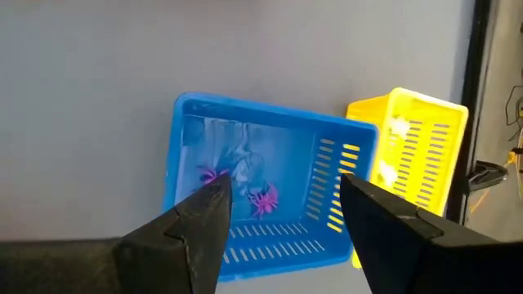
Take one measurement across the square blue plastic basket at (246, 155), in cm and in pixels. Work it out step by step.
Real size ≈ 11.3 cm
Edges: (249, 277), (278, 106)
Apparent size = √((278 - 249)² + (277 - 106)²) = 173 px
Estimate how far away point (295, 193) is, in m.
0.25
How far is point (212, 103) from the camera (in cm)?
14.9
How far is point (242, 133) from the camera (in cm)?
21.4
